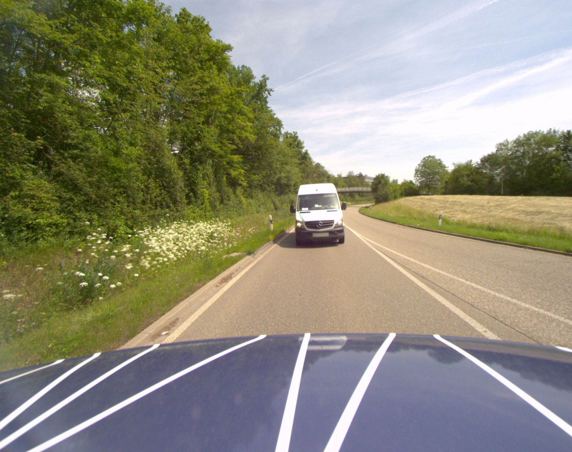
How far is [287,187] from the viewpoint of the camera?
42187 millimetres

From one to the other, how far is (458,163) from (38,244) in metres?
85.2

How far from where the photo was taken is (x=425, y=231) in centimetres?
1340

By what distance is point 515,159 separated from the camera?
45350 mm

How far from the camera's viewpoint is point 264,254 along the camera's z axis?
9.28m

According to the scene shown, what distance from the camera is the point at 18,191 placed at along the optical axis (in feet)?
20.1

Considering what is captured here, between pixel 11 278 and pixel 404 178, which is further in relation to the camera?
pixel 404 178

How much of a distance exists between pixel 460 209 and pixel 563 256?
1659 cm

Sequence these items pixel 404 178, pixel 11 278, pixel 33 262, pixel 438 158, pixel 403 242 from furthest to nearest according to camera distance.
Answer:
pixel 404 178, pixel 438 158, pixel 403 242, pixel 33 262, pixel 11 278

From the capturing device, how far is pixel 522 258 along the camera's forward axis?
6.84 m

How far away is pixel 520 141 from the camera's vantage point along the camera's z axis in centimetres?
4056

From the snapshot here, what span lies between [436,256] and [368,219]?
60.5ft

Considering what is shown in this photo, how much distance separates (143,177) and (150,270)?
5.21 meters

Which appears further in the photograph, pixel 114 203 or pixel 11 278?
pixel 114 203

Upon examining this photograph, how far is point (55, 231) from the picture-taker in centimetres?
676

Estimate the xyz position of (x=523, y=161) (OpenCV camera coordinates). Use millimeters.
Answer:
(42386, -11366, 40316)

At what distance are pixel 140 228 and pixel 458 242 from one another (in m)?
12.0

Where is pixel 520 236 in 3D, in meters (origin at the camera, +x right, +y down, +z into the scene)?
(9.84, 0.47, 9.72)

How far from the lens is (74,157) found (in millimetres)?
7322

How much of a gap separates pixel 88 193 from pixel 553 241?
15405mm

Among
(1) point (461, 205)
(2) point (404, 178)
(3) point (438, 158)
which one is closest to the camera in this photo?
(1) point (461, 205)

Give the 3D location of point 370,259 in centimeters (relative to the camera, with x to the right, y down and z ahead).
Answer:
(261, 101, 757)

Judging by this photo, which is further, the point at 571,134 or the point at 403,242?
the point at 571,134
